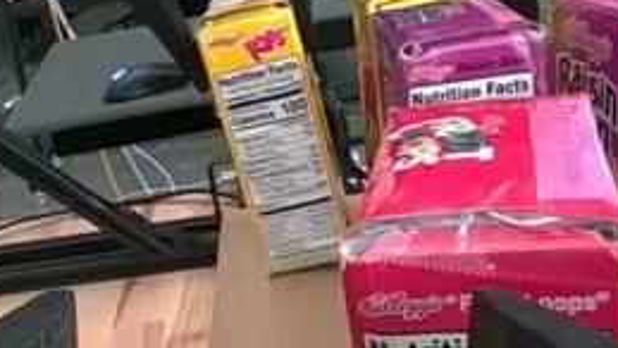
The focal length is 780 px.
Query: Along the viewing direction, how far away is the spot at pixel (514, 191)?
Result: 0.13 meters
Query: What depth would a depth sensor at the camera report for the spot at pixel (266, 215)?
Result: 0.35 meters
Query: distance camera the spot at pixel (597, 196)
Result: 0.13 meters
